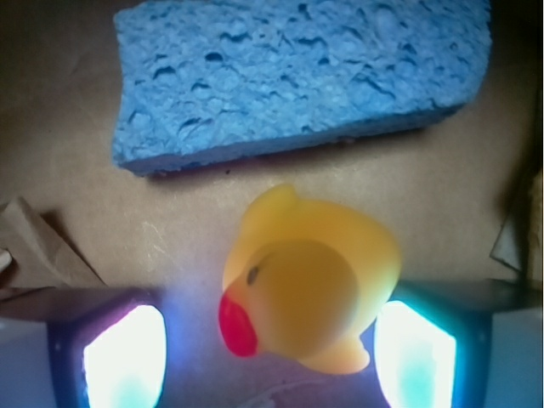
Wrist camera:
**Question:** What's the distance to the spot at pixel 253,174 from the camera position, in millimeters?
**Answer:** 70 mm.

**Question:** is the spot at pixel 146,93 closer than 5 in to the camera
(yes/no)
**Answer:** Yes.

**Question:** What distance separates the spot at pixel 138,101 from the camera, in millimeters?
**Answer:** 61 mm.

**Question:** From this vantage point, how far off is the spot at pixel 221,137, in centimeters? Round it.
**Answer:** 6 cm.

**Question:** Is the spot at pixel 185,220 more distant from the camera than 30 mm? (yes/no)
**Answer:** Yes.

